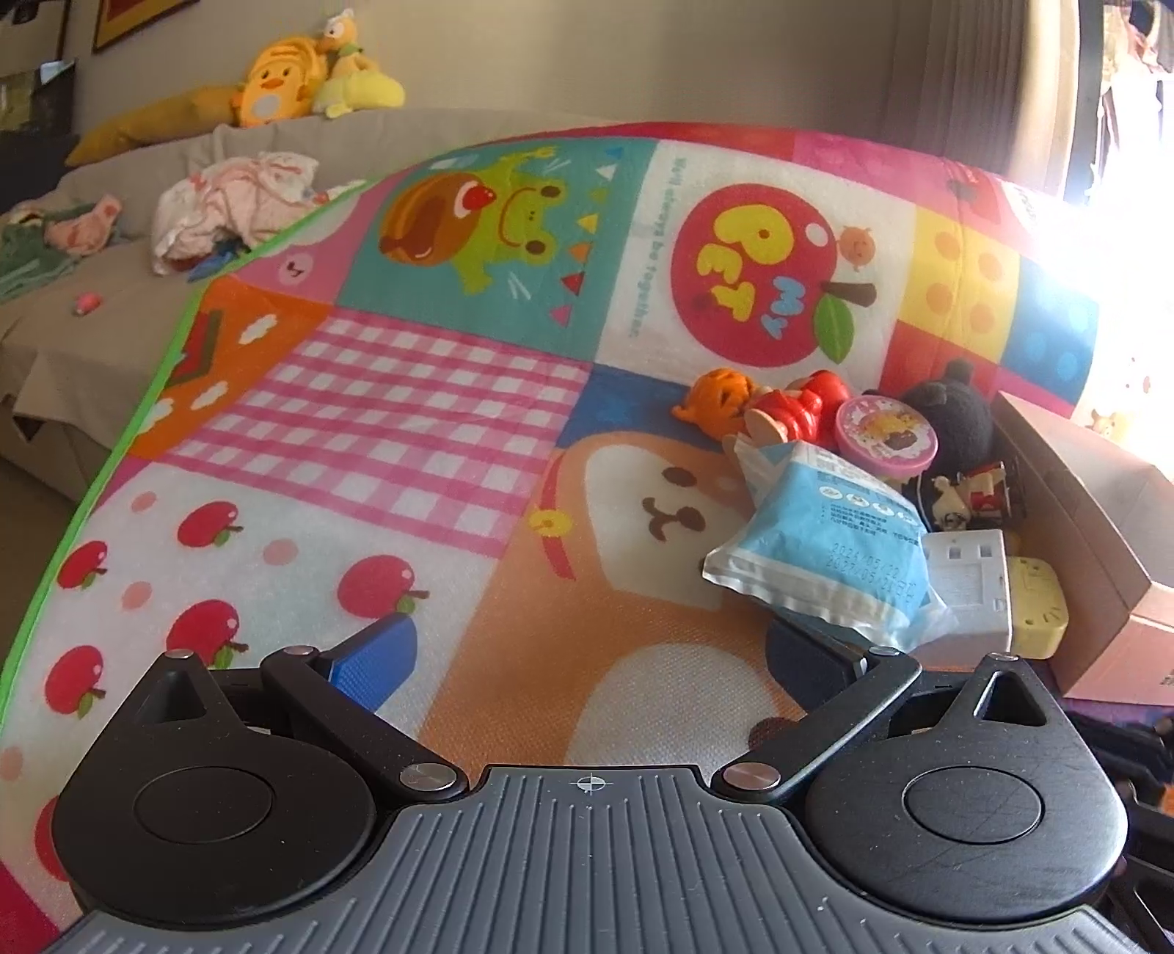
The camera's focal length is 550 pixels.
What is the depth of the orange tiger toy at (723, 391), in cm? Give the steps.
Physical size ~ 4.0 cm
Edge pixels: (701, 430), (736, 370)
Apparent size = sqrt((736 - 701)**2 + (430 - 370)**2) = 69 px
Distance from the camera = focal length * physical size / apparent size = 550 * 4.0 / 69 = 31.9 cm
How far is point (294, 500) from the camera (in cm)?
20.8
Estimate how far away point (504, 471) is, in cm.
24.7
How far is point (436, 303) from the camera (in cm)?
35.5
